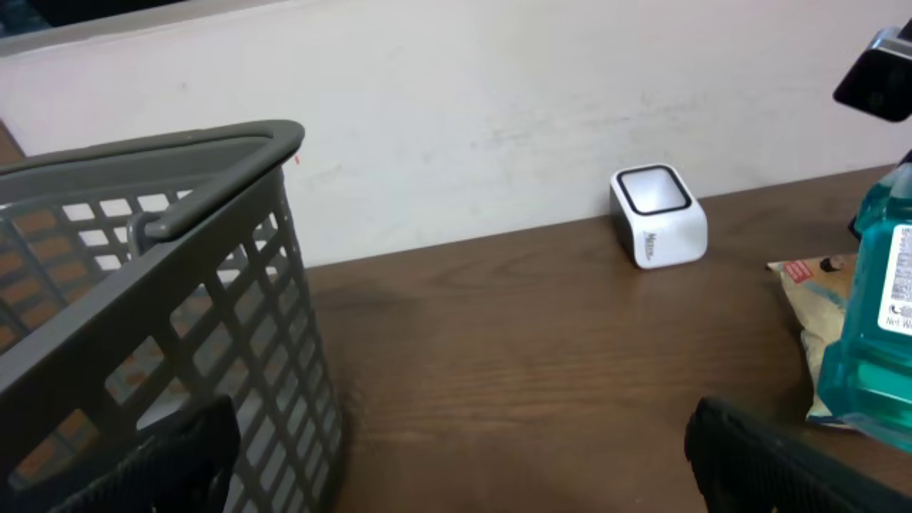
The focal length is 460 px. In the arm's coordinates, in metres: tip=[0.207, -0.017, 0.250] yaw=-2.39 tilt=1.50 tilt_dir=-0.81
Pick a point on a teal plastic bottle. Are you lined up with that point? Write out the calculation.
Teal plastic bottle: pixel (865, 369)
Going straight down, the gripper lands: below the image
Gap right in the image ≈ 0.160 m
Gap up in the image ≈ 0.079 m
Image right, in the arm's axes = (cos(yaw), sin(yaw)) = (cos(-2.39), sin(-2.39)) = (-0.731, -0.683)
Image up, in the arm's axes = (-sin(yaw), cos(yaw)) = (0.683, -0.731)
Move = gap right × image right + gap up × image up = 0.160 × (-0.731, -0.683) + 0.079 × (0.683, -0.731) = (-0.063, -0.167) m
Target = tip + move = (0.207, -0.017) + (-0.063, -0.167) = (0.144, -0.184) m
Length of the move = √((-0.063)² + (-0.167)²) = 0.178 m
Lined up (within 0.02 m)? 0.178 ≥ 0.02, so no
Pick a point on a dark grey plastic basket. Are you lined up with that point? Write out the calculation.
Dark grey plastic basket: pixel (157, 312)
Going straight down, the gripper lands: below the image
Gap right in the image ≈ -0.121 m
Gap up in the image ≈ 0.077 m
Image right, in the arm's axes = (cos(yaw), sin(yaw)) = (cos(-2.39), sin(-2.39)) = (-0.731, -0.683)
Image up, in the arm's axes = (-sin(yaw), cos(yaw)) = (0.683, -0.731)
Move = gap right × image right + gap up × image up = -0.121 × (-0.731, -0.683) + 0.077 × (0.683, -0.731) = (0.141, 0.026) m
Target = tip + move = (0.207, -0.017) + (0.141, 0.026) = (0.348, 0.009) m
Length of the move = √(0.141² + 0.026²) = 0.143 m
Lined up (within 0.02 m)? 0.143 ≥ 0.02, so no
